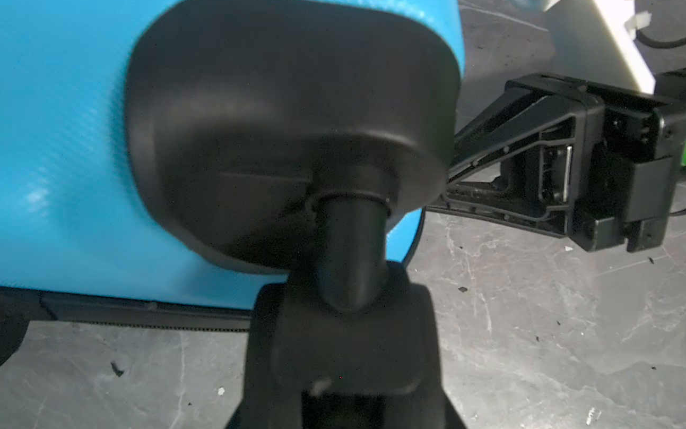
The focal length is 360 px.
How far back from the lens is the point at x=458, y=372?
A. 9.6 cm
B. 26.7 cm
C. 16.0 cm
Answer: B
Depth ordering question: the point at x=563, y=323 in front of the point at x=161, y=42 relative to the camera?
A. Yes
B. No
Answer: B
depth from camera for the point at x=154, y=96
A. 4.3 cm
B. 6.8 cm
C. 11.0 cm
D. 2.6 cm
Answer: B
Say which is nearer to the lens: the point at x=352, y=27 or the point at x=520, y=364.
A. the point at x=352, y=27
B. the point at x=520, y=364
Answer: A
What's the distance from my viewpoint to the point at x=152, y=101?
A. 3.5 cm
B. 13.4 cm
C. 1.8 cm
D. 6.8 cm
Answer: D
How far is the point at x=152, y=101 away from the point at x=352, y=27?
A. 42.6 cm
B. 19.5 cm
C. 8.9 cm
D. 4.1 cm
Answer: D
What distance separates the point at x=161, y=42 from the point at x=520, y=364?
A. 139.1 cm
B. 63.9 cm
C. 29.4 cm
D. 13.5 cm
Answer: C
